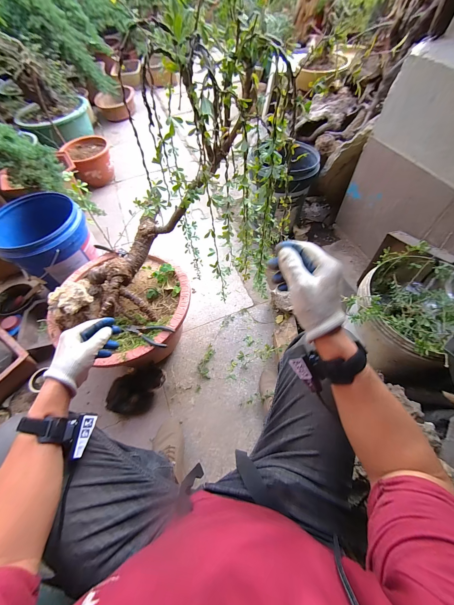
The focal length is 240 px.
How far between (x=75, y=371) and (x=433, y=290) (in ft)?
2.968

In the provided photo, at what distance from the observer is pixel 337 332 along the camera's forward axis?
314mm

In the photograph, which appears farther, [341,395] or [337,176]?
[337,176]

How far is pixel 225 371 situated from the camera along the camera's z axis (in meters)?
0.882

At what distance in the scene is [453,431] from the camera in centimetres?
49.6

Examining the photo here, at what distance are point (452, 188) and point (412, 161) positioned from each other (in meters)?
0.161

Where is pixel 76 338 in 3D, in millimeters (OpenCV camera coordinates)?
(-282, 67, 445)

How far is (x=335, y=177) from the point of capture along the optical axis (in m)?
1.103

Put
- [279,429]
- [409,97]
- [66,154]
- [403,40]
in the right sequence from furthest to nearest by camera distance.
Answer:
[66,154] → [403,40] → [409,97] → [279,429]

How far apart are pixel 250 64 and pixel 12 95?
2306mm

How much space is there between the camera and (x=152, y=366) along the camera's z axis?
79.4cm

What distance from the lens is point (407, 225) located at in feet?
2.875

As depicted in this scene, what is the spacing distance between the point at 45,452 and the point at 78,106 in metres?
1.996

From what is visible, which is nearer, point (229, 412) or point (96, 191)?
point (229, 412)

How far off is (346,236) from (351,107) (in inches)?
22.46

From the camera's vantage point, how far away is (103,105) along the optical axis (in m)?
1.890

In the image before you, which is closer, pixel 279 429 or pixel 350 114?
pixel 279 429

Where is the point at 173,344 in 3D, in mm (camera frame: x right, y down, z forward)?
(-202, 160, 900)

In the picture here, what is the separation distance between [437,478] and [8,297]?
1446 millimetres

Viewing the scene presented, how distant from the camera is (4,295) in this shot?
3.417ft

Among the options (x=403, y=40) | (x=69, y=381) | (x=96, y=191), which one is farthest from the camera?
(x=96, y=191)

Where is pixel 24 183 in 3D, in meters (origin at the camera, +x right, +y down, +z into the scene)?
(-0.844, -0.495, 0.994)

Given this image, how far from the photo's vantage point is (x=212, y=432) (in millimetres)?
788
